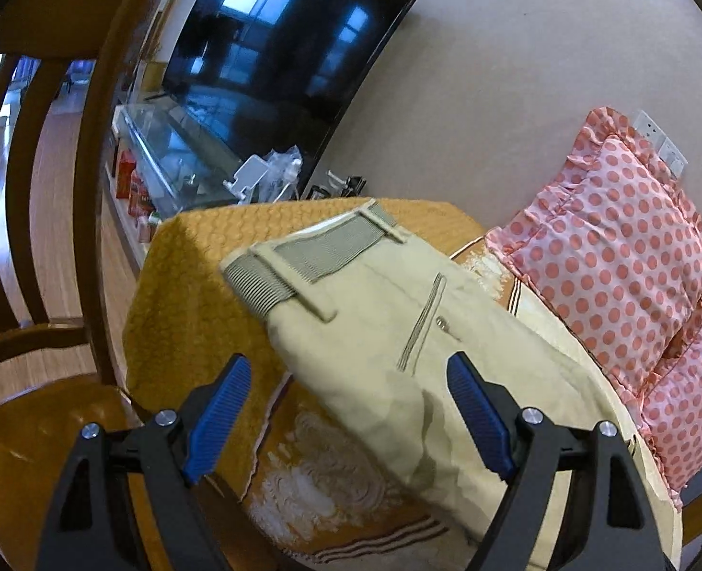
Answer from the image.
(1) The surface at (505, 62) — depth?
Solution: 47.3 cm
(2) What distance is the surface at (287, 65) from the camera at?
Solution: 62.2 cm
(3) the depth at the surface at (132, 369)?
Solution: 25.1 cm
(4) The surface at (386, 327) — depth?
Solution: 15.9 cm
